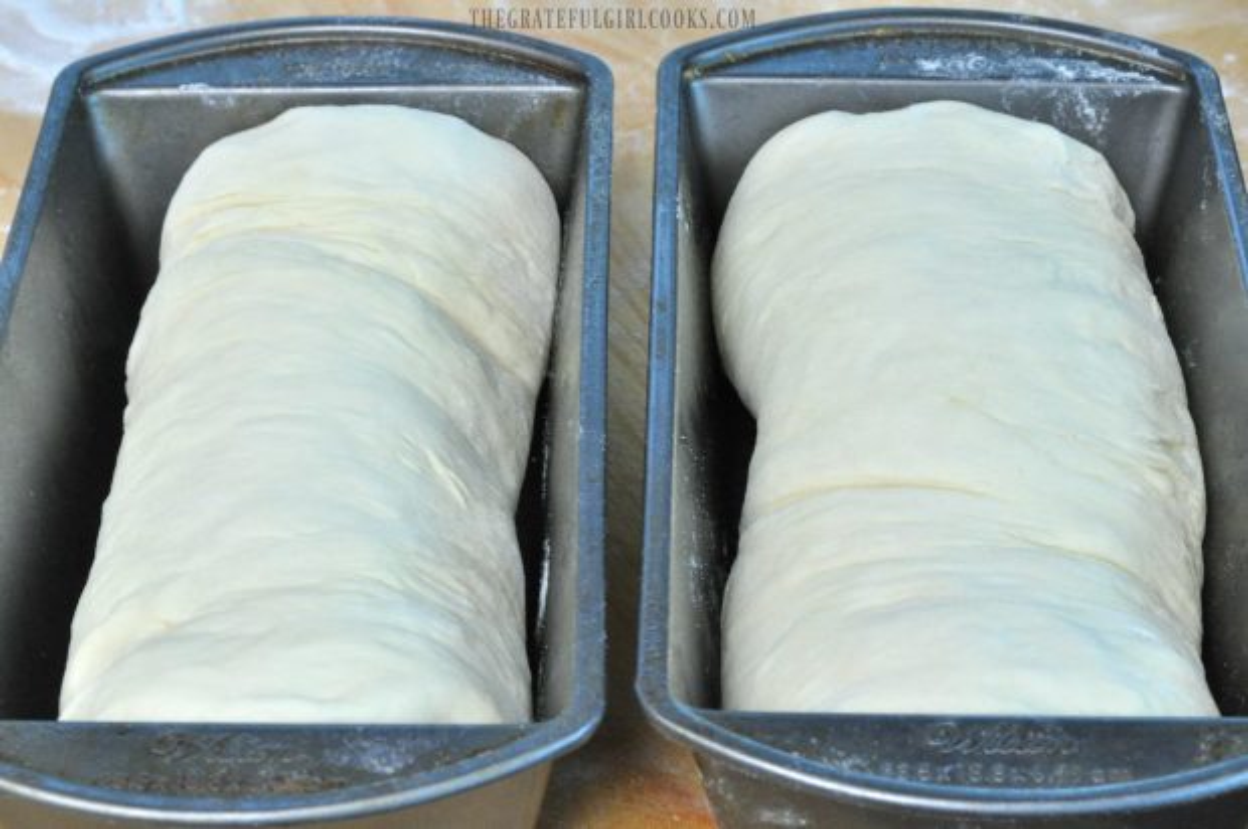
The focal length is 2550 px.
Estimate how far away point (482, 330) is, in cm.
68.3
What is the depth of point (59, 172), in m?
0.702
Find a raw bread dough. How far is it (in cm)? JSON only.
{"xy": [327, 433], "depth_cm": 62.2}
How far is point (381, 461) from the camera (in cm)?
62.2
